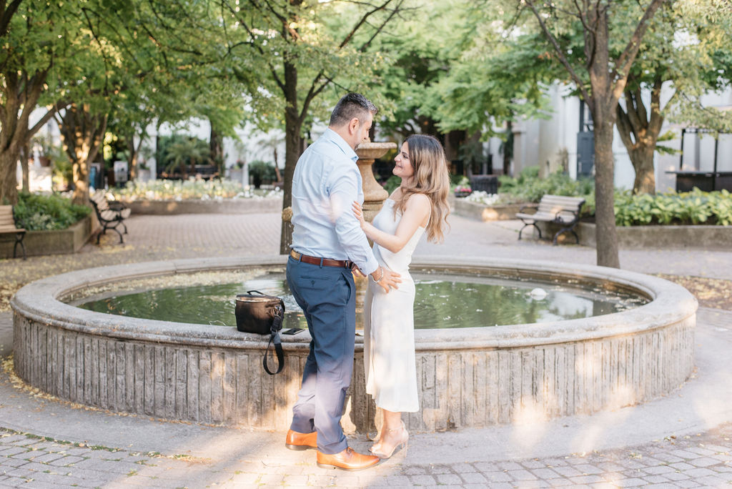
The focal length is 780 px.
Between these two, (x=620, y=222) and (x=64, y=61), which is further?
(x=620, y=222)

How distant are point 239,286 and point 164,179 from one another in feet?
101

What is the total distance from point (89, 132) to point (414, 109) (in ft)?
49.3

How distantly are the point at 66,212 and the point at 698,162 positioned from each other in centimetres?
1938

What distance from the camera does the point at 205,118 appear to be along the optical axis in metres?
28.3

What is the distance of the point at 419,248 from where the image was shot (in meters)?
15.7

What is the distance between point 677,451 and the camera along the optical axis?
4.68 m

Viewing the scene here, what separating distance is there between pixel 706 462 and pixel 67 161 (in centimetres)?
3255

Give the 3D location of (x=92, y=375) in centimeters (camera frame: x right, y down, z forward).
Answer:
(-188, 90, 538)

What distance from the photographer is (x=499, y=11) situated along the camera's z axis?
12406 millimetres

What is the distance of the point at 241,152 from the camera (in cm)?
4097

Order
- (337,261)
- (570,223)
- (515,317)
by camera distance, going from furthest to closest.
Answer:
1. (570,223)
2. (515,317)
3. (337,261)

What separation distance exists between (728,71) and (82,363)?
1516cm

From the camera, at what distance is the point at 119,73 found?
584 inches

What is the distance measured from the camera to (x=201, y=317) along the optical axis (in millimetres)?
7059

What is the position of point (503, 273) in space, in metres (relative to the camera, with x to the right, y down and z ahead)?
(1.62, 0.34, 9.20)

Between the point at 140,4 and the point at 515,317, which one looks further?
the point at 140,4

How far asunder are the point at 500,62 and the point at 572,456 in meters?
14.6

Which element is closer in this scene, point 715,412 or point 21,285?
point 715,412

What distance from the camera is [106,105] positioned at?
15.7m

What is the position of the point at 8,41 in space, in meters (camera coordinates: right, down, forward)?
(-5.35, -3.04, 11.73)

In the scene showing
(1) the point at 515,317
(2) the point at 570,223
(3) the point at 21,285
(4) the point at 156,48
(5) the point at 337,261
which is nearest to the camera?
(5) the point at 337,261

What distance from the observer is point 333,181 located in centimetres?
410
